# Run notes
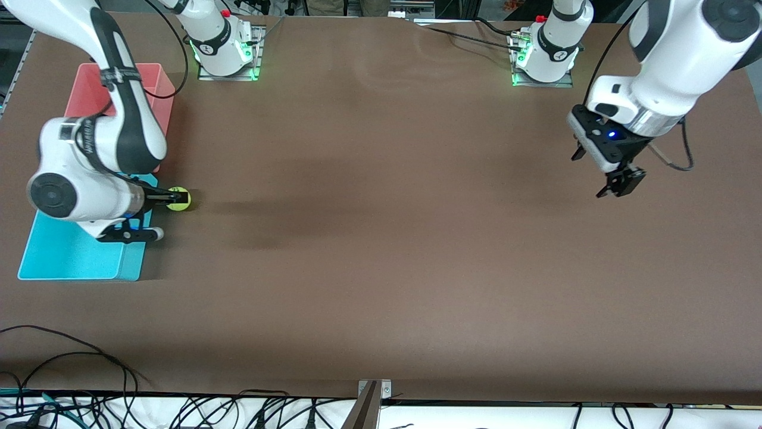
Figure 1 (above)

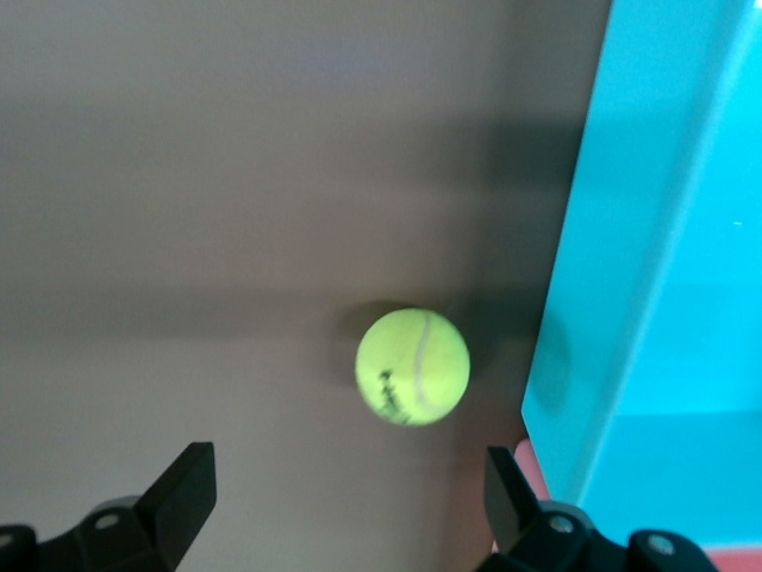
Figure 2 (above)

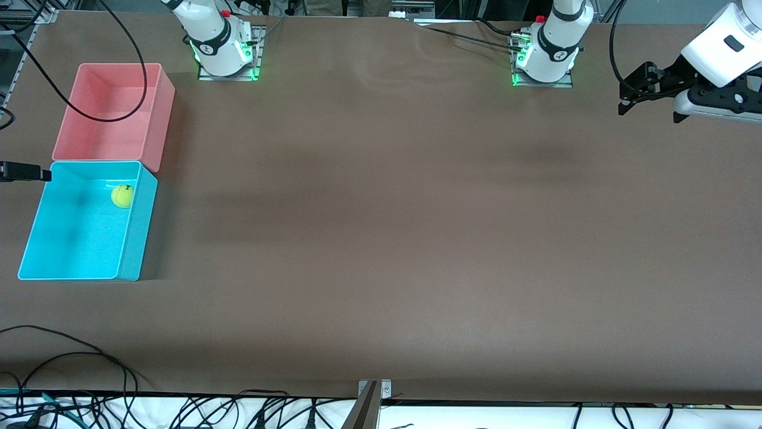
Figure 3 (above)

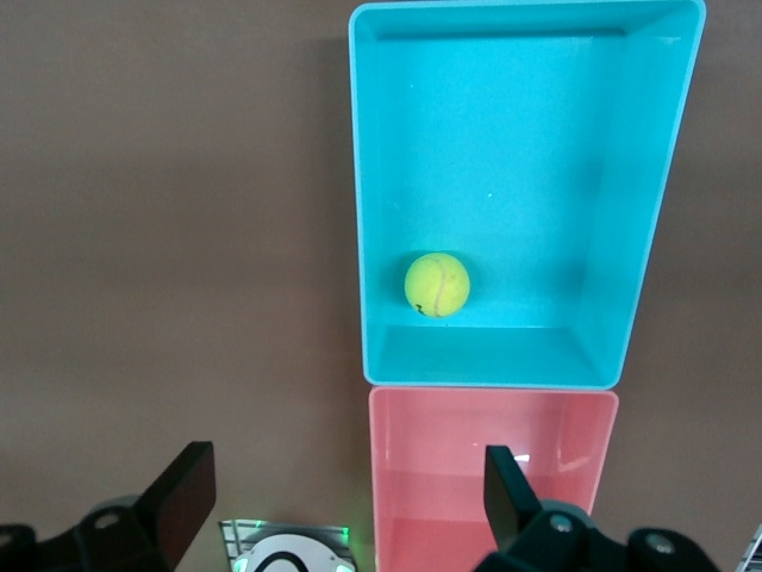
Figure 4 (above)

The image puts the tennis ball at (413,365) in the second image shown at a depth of 250 mm.
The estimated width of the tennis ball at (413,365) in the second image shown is 67 mm.
